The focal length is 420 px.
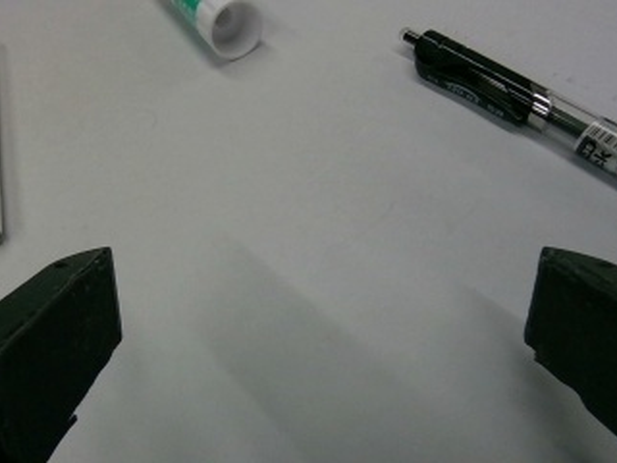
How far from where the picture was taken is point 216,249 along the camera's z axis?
0.134 metres

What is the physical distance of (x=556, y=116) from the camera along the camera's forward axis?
0.135 m

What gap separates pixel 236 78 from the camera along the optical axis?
0.178 m

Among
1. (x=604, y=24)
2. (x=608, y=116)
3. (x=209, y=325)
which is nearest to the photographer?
(x=209, y=325)

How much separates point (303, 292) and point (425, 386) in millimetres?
41

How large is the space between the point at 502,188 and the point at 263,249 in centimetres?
7.6

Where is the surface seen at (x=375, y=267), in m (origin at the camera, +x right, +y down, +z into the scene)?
(0.019, 0.010, 0.124)

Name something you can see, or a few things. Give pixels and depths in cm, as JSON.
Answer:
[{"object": "green-and-white glue stick", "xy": [222, 20], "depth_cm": 16.8}, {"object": "black pen", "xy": [540, 107], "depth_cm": 13.7}]

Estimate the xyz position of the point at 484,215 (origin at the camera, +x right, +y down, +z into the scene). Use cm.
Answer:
(5.2, -0.5, 12.8)

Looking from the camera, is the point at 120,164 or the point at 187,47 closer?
the point at 120,164

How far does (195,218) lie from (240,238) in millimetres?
19

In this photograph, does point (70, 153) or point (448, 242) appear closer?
point (448, 242)

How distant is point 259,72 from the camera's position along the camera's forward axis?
0.583ft

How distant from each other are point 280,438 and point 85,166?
12.8cm

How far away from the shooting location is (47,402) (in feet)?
0.204

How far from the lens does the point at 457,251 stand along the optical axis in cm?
12.3

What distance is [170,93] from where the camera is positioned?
0.586 feet

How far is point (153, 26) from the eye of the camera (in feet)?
0.686
